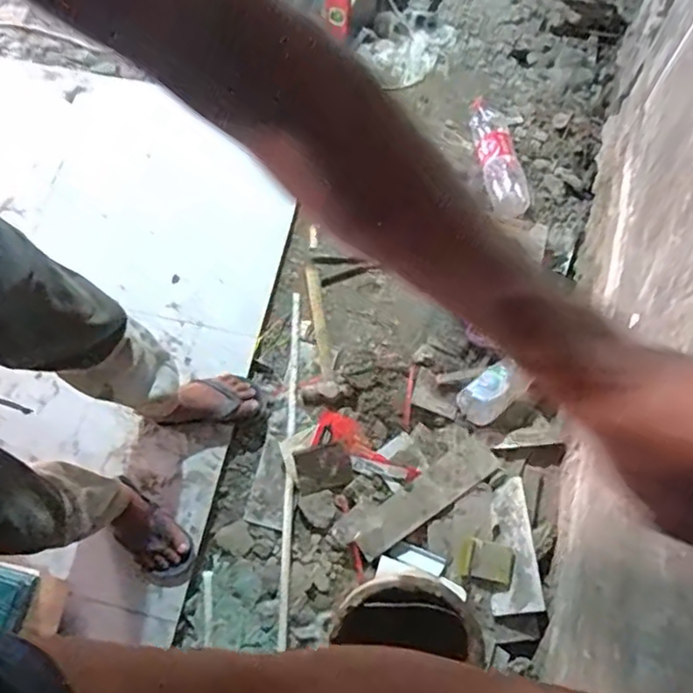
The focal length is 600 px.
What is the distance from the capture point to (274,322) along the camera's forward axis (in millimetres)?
1382

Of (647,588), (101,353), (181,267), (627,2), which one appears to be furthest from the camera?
(627,2)

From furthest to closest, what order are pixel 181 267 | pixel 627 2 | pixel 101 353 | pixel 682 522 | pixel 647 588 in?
pixel 627 2
pixel 181 267
pixel 101 353
pixel 647 588
pixel 682 522

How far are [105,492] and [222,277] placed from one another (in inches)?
22.37

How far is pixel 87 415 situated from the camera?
1.326m

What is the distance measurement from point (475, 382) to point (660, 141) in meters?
0.576

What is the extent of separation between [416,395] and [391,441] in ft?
0.390

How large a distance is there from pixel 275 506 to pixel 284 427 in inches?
6.51

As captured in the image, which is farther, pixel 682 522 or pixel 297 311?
pixel 297 311

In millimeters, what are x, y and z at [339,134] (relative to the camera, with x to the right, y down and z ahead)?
(-4, -112, 320)

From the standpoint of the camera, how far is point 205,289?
1.398 meters

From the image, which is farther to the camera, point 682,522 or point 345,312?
point 345,312

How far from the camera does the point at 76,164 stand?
1.534 metres

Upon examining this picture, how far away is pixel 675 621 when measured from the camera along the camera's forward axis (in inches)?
25.54

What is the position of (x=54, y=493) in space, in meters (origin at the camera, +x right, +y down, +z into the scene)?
(-0.416, 0.210, 0.857)

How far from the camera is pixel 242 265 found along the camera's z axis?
4.669 feet

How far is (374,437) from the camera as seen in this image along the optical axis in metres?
1.298

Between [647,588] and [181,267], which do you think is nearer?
[647,588]

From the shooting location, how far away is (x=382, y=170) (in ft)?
1.054

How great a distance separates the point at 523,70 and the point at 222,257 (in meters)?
0.974

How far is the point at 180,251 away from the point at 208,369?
1.014 ft

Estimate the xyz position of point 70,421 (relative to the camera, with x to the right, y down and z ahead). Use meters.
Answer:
(-0.607, 0.165, 1.320)

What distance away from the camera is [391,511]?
125.2 cm
